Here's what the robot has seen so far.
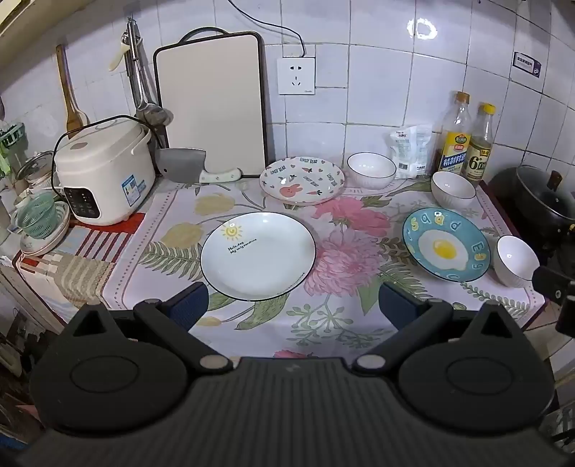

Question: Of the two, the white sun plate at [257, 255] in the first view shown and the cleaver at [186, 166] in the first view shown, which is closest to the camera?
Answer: It looks like the white sun plate is nearer.

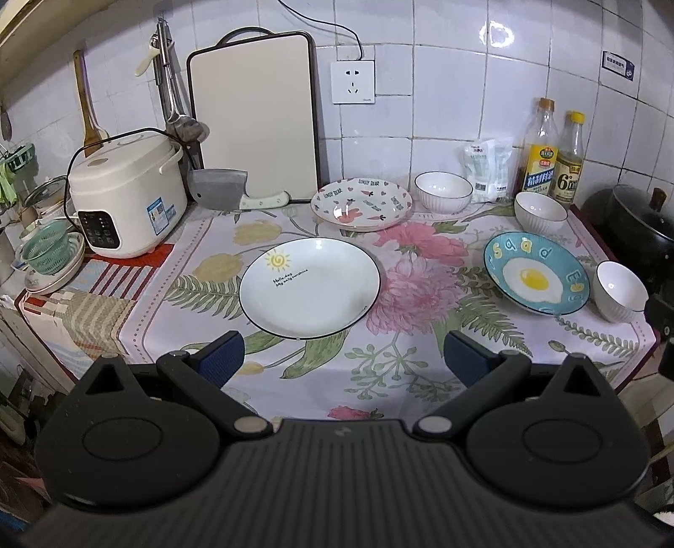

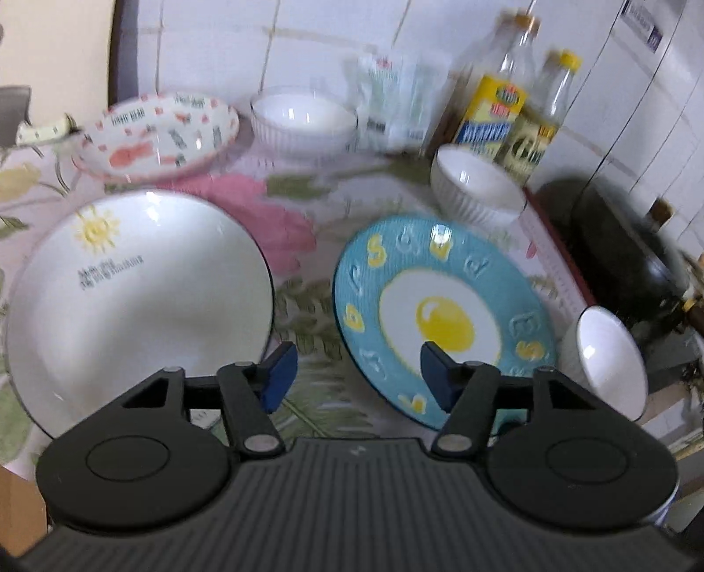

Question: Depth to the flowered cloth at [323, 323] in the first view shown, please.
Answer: Its depth is about 389 mm.

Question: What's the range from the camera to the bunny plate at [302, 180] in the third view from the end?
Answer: Roughly 664 mm.

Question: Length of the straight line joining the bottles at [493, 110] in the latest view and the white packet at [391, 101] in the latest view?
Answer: Around 130 mm, point to point.

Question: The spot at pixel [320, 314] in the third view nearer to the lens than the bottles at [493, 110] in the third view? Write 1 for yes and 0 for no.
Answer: 1

